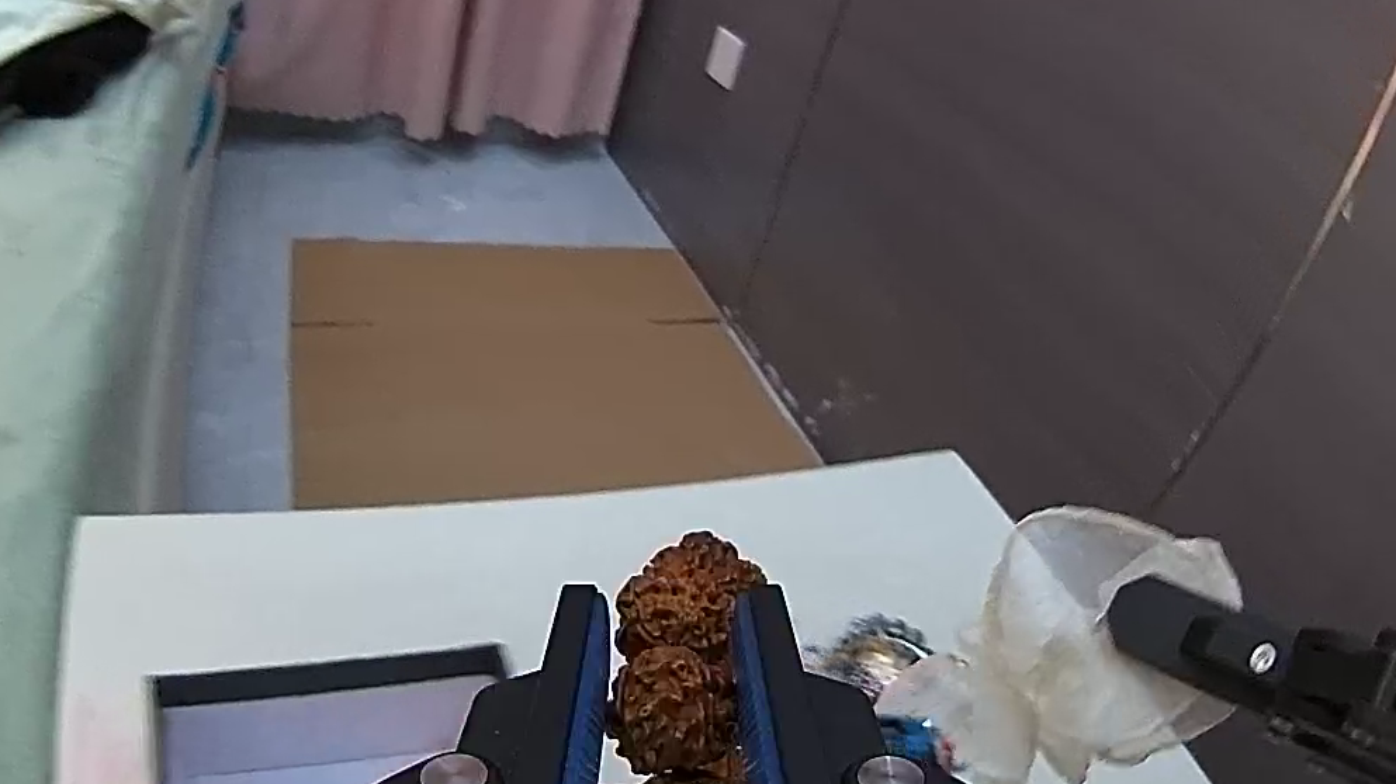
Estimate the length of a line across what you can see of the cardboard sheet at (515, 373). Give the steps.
Real size ≈ 67.7 cm
Opposite edges: (291, 373), (757, 373)
Size in pixels = 757 − 291 = 466 px
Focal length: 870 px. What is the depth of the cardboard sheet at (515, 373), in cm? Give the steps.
Distance from the camera = focal length × real size ÷ size in pixels = 870 × 67.7 ÷ 466 = 126.4 cm
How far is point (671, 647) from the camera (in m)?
0.120
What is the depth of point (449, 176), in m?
1.621
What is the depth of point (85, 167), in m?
0.517
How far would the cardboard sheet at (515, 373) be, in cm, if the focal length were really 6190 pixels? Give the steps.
Distance from the camera = focal length × real size ÷ size in pixels = 6190 × 67.7 ÷ 466 = 899.3 cm
